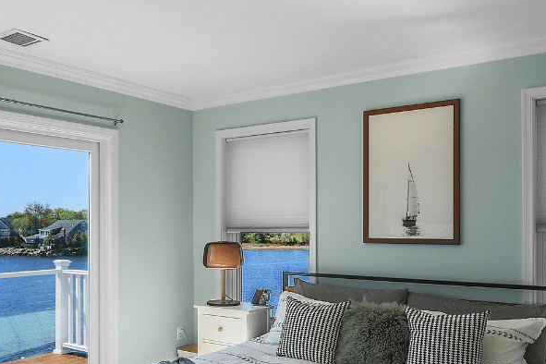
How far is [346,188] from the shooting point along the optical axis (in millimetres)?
4679

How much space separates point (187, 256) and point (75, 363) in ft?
4.73

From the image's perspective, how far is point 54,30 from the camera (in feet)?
11.5

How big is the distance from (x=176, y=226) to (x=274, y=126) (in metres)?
1.28

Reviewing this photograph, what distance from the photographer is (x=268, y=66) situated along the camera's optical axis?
4.43 meters

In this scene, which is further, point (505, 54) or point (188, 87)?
point (188, 87)

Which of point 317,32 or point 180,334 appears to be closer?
point 317,32

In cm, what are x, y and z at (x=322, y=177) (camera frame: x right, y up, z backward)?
(39, 2, -479)

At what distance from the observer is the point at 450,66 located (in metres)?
4.32

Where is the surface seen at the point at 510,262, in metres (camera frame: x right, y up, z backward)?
(1.56, -0.55, -4.05)

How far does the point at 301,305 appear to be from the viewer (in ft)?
12.5

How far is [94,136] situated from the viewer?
4548 mm

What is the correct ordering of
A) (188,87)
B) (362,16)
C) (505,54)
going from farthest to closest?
(188,87) → (505,54) → (362,16)

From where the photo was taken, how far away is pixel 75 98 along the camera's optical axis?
4414mm

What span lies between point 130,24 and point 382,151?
210 cm

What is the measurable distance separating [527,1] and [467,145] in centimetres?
113

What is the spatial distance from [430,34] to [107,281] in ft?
9.72

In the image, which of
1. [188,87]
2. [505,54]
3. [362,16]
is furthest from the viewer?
[188,87]

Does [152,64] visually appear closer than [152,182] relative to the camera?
Yes

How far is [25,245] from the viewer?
4.10 m

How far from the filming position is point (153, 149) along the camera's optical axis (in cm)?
507

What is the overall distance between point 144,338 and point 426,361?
2570 mm

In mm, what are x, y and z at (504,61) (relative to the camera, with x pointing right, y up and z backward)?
(1507, 780, -4143)
